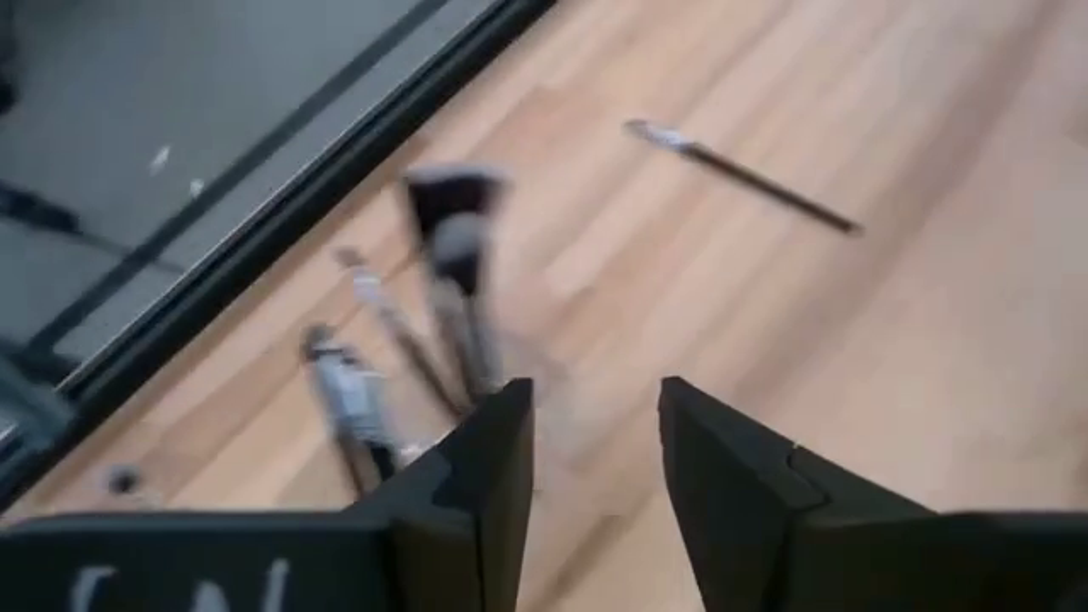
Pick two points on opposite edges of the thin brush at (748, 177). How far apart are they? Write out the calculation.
Actual size: about 14.6 cm
Endpoints: (628, 121), (862, 230)
Size in pixels = sqrt((862 - 628)^2 + (230 - 121)^2) = 258 px
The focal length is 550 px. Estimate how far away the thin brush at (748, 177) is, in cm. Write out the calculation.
Distance from the camera = focal length * actual size / size in pixels = 550 * 14.6 / 258 = 31.1 cm
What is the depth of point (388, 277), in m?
0.316
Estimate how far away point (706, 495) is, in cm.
8.2
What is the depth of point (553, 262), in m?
0.308
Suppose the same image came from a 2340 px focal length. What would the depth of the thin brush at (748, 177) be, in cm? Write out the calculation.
Distance from the camera = focal length * actual size / size in pixels = 2340 * 14.6 / 258 = 132.4 cm
